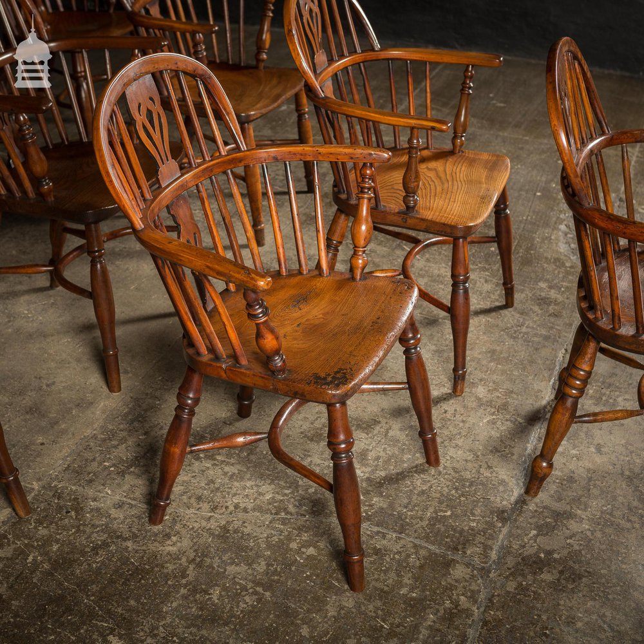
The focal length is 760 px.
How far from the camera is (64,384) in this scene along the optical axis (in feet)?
7.92

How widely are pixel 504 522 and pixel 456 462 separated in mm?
234

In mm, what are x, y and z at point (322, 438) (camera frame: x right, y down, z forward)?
(1, 338, 2199)

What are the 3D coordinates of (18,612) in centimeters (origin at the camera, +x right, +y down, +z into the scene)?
(-69, 66, 172)

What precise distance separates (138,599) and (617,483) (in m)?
1.26

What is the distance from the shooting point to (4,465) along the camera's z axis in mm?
1881

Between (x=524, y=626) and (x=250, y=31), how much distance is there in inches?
200

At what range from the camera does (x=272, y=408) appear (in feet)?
7.54

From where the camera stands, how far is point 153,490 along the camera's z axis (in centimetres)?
205

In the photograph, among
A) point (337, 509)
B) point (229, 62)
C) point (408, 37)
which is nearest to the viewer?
point (337, 509)

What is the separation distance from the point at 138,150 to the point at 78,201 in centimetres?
40

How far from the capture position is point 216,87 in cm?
188

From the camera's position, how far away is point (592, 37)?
16.7 ft

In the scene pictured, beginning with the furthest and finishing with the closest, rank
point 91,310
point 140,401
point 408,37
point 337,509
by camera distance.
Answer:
point 408,37 > point 91,310 > point 140,401 > point 337,509

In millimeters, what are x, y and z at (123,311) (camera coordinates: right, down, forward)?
(-721, -39, 2758)

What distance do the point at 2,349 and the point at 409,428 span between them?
1392 mm

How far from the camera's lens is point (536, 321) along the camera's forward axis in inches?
105

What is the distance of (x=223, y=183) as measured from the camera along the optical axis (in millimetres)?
3635

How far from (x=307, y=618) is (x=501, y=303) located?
1.48 metres

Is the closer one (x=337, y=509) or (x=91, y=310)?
(x=337, y=509)

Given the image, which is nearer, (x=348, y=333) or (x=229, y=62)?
(x=348, y=333)

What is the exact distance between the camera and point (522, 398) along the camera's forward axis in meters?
2.33

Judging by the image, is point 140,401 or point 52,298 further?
point 52,298
